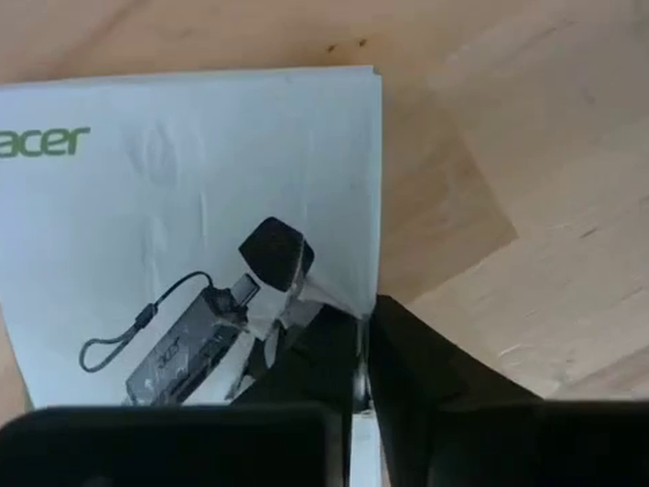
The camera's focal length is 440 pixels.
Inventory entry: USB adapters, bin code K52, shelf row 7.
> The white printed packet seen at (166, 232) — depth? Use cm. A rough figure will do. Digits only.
10
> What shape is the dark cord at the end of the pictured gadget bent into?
A narrow loop
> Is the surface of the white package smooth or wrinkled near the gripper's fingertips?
Wrinkled
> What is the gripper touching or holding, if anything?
The white Acer package
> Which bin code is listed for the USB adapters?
The USB adapters are listed under bin code K52.
